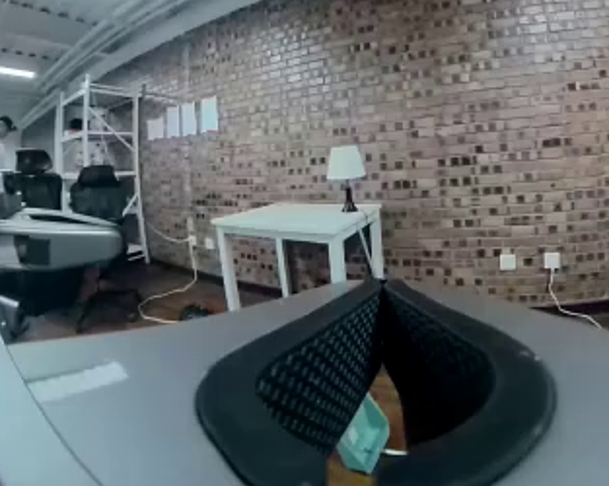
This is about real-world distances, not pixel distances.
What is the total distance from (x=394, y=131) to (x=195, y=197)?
1.893m

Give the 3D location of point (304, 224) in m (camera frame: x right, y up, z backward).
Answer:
(-0.001, 0.088, -1.473)

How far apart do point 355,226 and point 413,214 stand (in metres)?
0.454

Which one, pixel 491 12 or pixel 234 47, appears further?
pixel 234 47

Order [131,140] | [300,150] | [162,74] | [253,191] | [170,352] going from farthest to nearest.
1. [131,140]
2. [162,74]
3. [253,191]
4. [300,150]
5. [170,352]

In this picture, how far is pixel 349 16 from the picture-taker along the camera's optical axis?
1493 millimetres

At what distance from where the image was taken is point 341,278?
1383 millimetres

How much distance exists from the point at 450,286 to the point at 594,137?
1209mm

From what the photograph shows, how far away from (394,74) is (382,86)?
0.339 feet

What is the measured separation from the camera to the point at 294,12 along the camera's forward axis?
169.5 cm

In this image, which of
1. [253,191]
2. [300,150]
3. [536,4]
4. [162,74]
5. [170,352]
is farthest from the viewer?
[162,74]

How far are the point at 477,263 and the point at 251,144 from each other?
1776mm

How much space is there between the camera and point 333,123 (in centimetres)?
177.6

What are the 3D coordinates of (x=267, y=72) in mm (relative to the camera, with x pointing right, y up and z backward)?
(-332, 1218, -1948)

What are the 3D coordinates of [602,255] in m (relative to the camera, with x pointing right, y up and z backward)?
(1.586, -0.222, -1.151)

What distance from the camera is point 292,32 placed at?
5.730ft

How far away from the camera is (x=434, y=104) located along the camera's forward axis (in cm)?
139.5

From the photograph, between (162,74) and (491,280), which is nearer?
(491,280)

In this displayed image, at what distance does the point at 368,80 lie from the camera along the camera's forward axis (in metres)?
1.562

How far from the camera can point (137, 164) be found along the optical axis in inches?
120.67

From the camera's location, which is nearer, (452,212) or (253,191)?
(452,212)

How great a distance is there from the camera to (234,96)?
7.120 ft

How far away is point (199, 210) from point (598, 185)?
9.751 ft
